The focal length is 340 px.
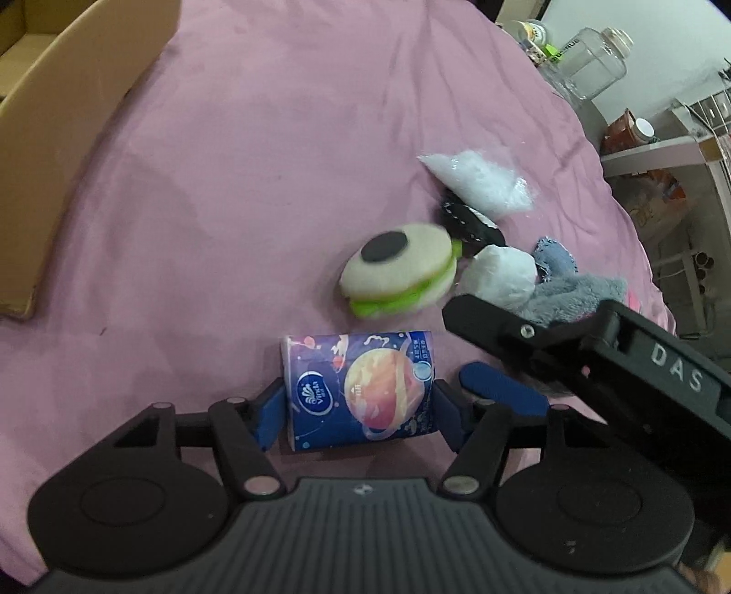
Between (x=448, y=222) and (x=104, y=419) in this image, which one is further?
(x=448, y=222)

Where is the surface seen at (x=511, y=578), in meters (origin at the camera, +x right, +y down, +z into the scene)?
(0.022, 0.041, 0.035)

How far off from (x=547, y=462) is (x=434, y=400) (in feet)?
0.25

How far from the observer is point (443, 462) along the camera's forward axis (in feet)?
0.57

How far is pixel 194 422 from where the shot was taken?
0.288 ft

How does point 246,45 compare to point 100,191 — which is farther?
point 246,45

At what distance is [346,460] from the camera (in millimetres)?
154

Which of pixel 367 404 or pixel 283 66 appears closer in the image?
pixel 367 404

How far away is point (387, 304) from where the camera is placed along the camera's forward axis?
157 mm

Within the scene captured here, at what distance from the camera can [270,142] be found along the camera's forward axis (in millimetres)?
173

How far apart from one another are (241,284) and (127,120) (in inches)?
4.87

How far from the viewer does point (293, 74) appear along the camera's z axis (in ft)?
0.62

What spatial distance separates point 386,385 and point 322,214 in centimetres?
9.6

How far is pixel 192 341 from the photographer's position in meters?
0.14

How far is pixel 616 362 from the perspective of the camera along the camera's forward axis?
0.238 ft

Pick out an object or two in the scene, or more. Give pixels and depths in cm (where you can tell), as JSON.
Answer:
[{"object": "blue tissue pack", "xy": [356, 388], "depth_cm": 13.6}, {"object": "clear jar", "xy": [594, 60]}, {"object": "burger plush", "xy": [402, 269], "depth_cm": 15.3}, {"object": "pink bedsheet", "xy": [251, 183], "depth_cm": 16.4}, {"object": "open cardboard box", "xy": [68, 137]}]

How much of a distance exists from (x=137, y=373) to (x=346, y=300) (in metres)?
0.11

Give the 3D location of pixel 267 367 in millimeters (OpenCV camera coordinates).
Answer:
(-43, 28, 150)
